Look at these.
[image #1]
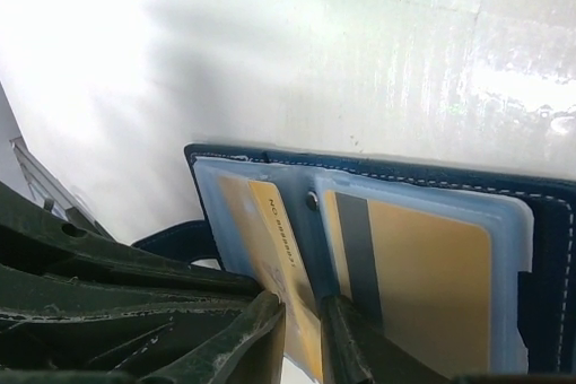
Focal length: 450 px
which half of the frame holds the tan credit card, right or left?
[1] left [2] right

[2] right

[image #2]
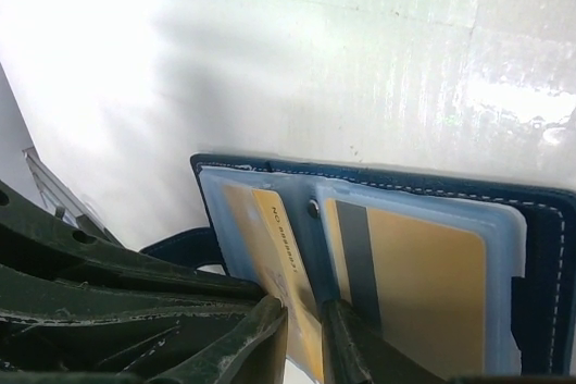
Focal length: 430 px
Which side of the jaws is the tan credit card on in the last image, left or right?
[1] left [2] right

[2] right

